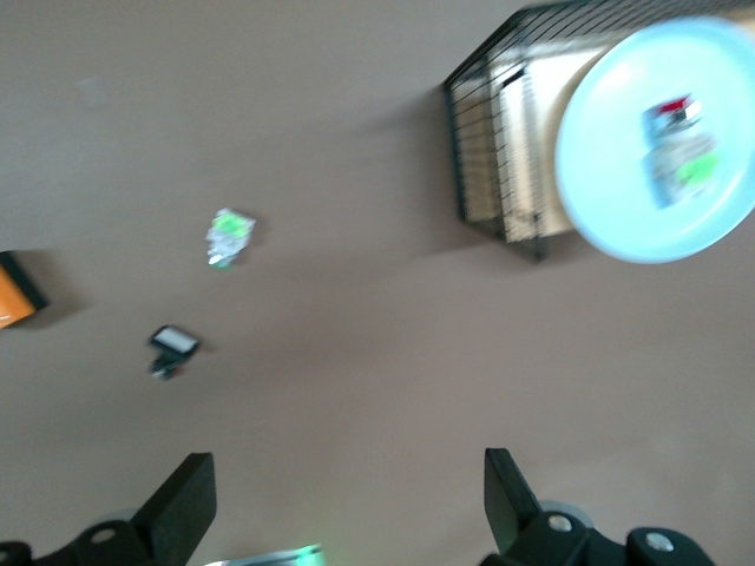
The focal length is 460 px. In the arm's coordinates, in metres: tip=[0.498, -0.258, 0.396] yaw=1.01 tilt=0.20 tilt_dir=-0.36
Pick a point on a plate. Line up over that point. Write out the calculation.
Plate: at (614, 199)
Going straight down, the gripper lands at: (358, 247)
Gap right in the picture: about 0.215 m
Gap up in the picture: about 0.066 m
Picture right, in the arm's axes = (cos(yaw), sin(yaw)) = (cos(1.01), sin(1.01)) = (0.532, 0.847)
Picture up, in the arm's axes = (-sin(yaw), cos(yaw)) = (-0.847, 0.532)
Move = gap right * picture right + gap up * picture up = 0.215 * (0.532, 0.847) + 0.066 * (-0.847, 0.532) = (0.058, 0.217) m
New position = tip + move = (0.498, -0.258) + (0.058, 0.217) = (0.556, -0.041) m
Length of the move = sqrt(0.058^2 + 0.217^2) = 0.225 m
Already lined up (within 0.02 m)? 0.225 >= 0.02, so no
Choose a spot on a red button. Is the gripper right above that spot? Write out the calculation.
Red button: at (674, 107)
Going straight down, the gripper lands at: (358, 247)
Gap right in the picture: about 0.251 m
Gap up in the picture: about 0.136 m
Picture right, in the arm's axes = (cos(yaw), sin(yaw)) = (cos(1.01), sin(1.01)) = (0.532, 0.847)
Picture up, in the arm's axes = (-sin(yaw), cos(yaw)) = (-0.847, 0.532)
Move = gap right * picture right + gap up * picture up = 0.251 * (0.532, 0.847) + 0.136 * (-0.847, 0.532) = (0.018, 0.285) m
New position = tip + move = (0.498, -0.258) + (0.018, 0.285) = (0.516, 0.027) m
Length of the move = sqrt(0.018^2 + 0.285^2) = 0.286 m
Lined up (within 0.02 m)? 0.286 >= 0.02, so no
